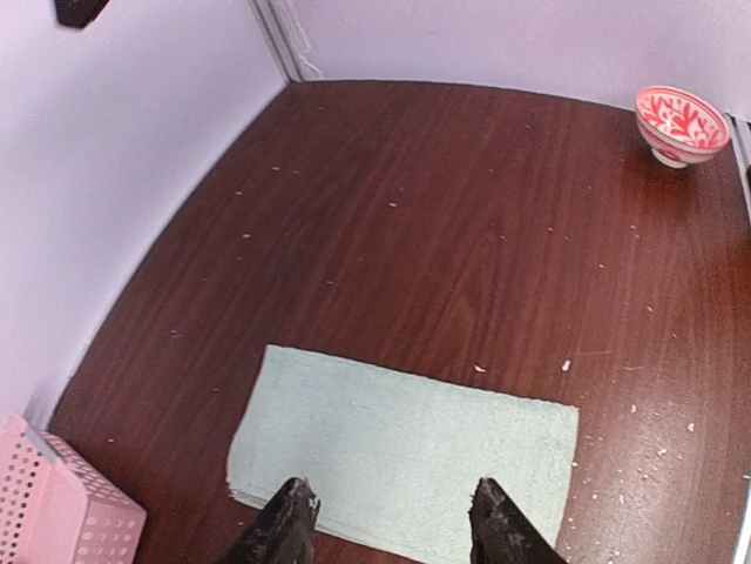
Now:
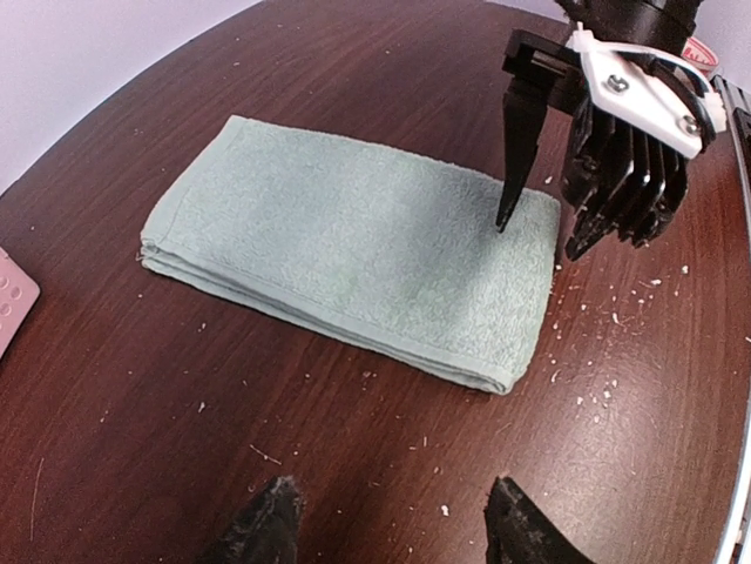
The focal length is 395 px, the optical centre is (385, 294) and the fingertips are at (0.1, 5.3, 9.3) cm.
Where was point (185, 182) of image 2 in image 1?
[249, 428]
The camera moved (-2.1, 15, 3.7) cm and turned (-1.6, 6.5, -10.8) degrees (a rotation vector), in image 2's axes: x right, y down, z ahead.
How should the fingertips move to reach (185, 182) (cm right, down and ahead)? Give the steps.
Same point in image 1: (249, 428)
Lens distortion: too large to triangulate
Estimated depth ≈ 24.1 cm
Right of the camera ≈ -13.7 cm
Down from the camera ≈ -7.7 cm
From the fingertips = (right, down, depth) - fingertips = (-13.7, -7.7, 24.1) - (0.1, 5.3, 9.3) = (-13.8, -13.0, 14.8) cm
Would closing now pinch that exact spot? no
